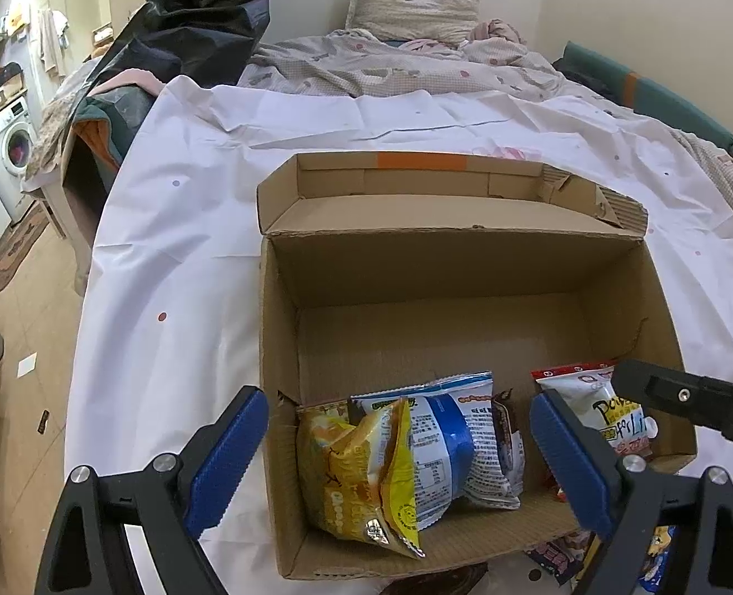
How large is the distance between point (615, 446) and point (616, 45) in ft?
5.219

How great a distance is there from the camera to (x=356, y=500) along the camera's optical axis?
0.515 ft

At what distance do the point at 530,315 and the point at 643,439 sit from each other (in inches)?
5.99

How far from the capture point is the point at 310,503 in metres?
0.181

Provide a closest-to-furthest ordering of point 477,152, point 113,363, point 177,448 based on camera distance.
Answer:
point 177,448, point 113,363, point 477,152

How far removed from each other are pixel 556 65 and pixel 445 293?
147.9 cm

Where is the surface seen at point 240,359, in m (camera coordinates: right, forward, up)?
(-0.113, 0.289, -0.055)

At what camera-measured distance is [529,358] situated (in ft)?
0.878

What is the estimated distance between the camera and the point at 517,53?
864 mm

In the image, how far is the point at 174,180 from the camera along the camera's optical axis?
364 mm

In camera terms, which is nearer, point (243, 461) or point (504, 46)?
point (243, 461)

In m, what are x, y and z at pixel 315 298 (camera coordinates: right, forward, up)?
(-0.039, 0.261, -0.001)

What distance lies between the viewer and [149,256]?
316 mm

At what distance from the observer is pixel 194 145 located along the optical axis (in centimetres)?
40.7

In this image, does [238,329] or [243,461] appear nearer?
[243,461]

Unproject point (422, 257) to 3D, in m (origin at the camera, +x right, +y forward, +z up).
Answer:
(0.036, 0.219, 0.026)

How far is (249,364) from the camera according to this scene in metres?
0.286

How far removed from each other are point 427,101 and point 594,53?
3.332 feet

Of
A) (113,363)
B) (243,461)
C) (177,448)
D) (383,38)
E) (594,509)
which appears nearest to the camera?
(594,509)

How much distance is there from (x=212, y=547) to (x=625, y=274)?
39.6 centimetres

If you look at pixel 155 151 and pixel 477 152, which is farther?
pixel 477 152

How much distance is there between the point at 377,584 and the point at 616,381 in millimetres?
201

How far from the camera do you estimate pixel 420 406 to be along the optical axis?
0.218 m
